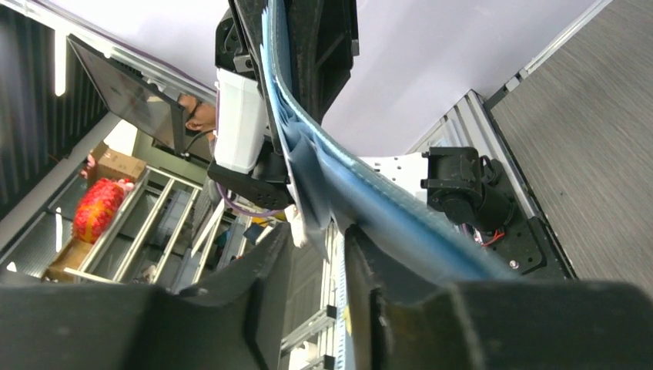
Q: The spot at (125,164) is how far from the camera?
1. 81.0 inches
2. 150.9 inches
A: 2
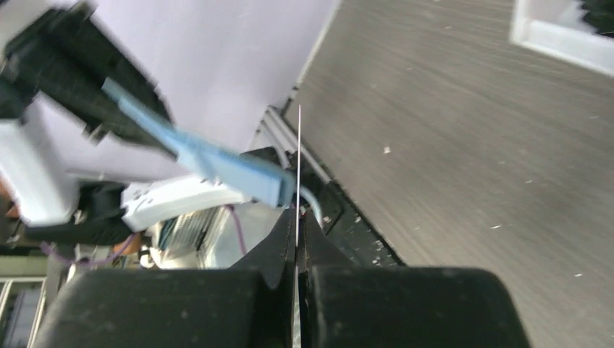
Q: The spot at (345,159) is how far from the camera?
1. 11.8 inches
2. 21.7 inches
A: 2
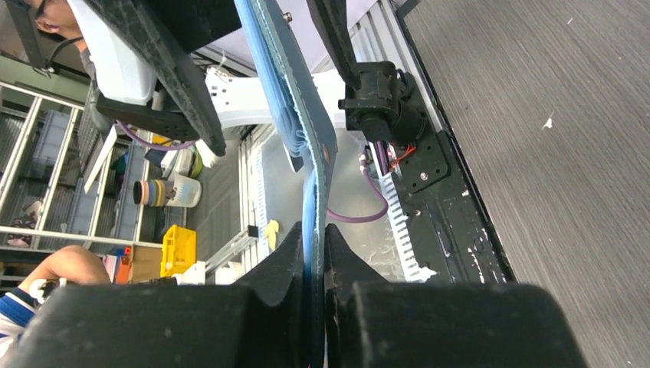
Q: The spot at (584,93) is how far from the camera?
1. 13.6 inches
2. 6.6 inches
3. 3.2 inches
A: 1
